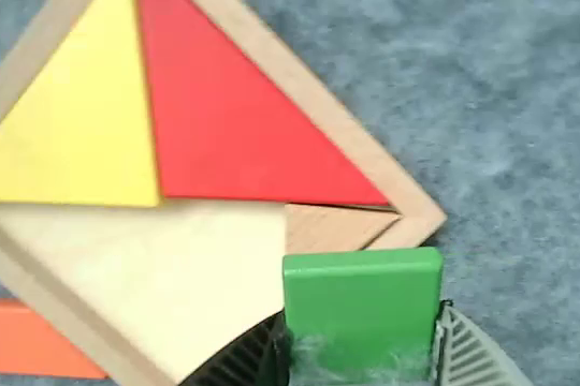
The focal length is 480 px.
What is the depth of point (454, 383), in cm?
9.6
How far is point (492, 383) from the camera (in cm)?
9.6
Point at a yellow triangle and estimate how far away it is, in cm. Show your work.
Pixel: (73, 143)
Edges: (71, 30), (71, 203)
Span in the image = 203 − 30 = 173 px
Physical span ≈ 5.0 cm
Distance from the camera = focal length × physical span / span in the image = 480 × 5.0 / 173 = 13.9 cm
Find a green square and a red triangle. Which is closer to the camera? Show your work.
Green square: at (360, 308), depth ≈ 11.7 cm
Red triangle: at (233, 139), depth ≈ 14.2 cm
Comparison: 11.7 < 14.2
Answer: green square
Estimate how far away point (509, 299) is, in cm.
15.9
